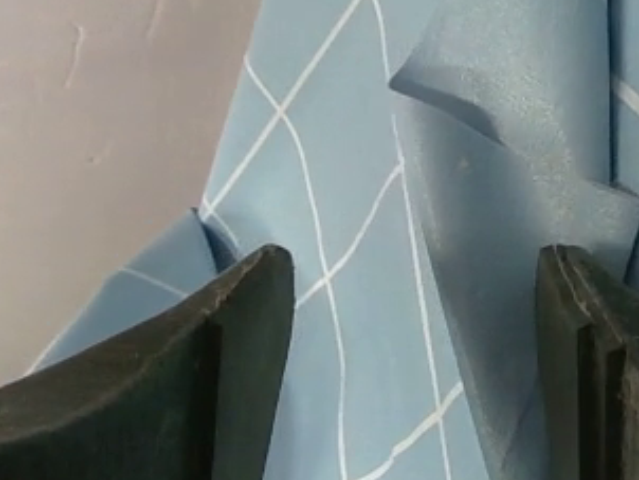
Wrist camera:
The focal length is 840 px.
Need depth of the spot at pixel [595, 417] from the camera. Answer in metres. 0.10 metres
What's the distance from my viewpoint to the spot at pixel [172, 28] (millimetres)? 695 millimetres
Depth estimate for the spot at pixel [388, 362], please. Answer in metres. 0.26 metres
